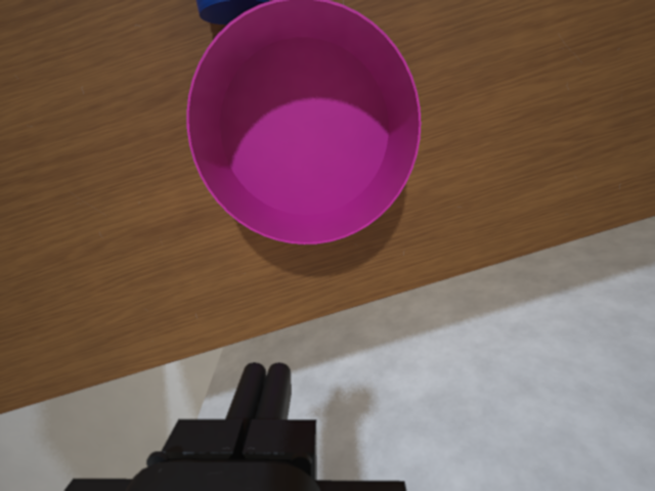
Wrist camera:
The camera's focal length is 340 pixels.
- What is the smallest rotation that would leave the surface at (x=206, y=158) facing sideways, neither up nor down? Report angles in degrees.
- 3°
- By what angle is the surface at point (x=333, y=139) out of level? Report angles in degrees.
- 0°
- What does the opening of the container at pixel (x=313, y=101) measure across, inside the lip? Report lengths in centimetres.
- 13 centimetres
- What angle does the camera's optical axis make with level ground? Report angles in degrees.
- 71°
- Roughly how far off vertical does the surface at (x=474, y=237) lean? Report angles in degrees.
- 90°
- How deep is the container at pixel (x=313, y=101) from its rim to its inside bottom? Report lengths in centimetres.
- 6 centimetres
